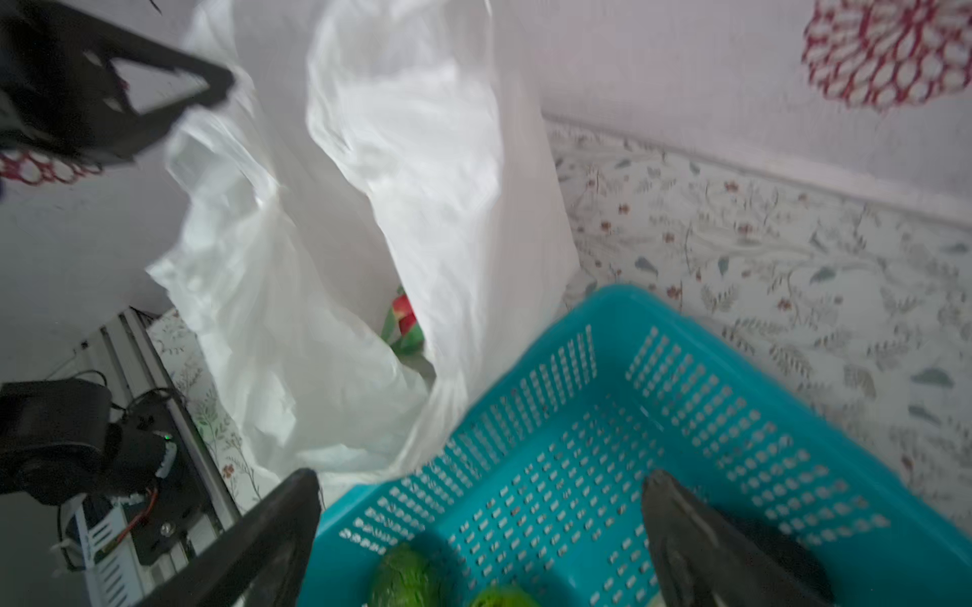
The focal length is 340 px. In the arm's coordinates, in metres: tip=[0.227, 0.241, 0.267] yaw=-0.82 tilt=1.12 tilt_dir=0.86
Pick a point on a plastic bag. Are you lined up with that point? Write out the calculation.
Plastic bag: pixel (430, 146)
Spot straight below the gripper: (541, 540)
Gap right in the picture ≈ -0.015 m
Gap up in the picture ≈ 0.120 m
Picture right, in the arm's axes = (cos(yaw), sin(yaw)) = (cos(-0.82), sin(-0.82)) = (0.682, -0.731)
Picture up, in the arm's axes = (-sin(yaw), cos(yaw)) = (0.731, 0.682)
Move = gap right × picture right + gap up × picture up = -0.015 × (0.682, -0.731) + 0.120 × (0.731, 0.682) = (0.077, 0.093) m
Target = tip + move = (0.227, 0.241) + (0.077, 0.093) = (0.304, 0.334) m
Length of the move = √(0.077² + 0.093²) = 0.121 m
Lined up (within 0.02 m)? 0.121 ≥ 0.02, so no
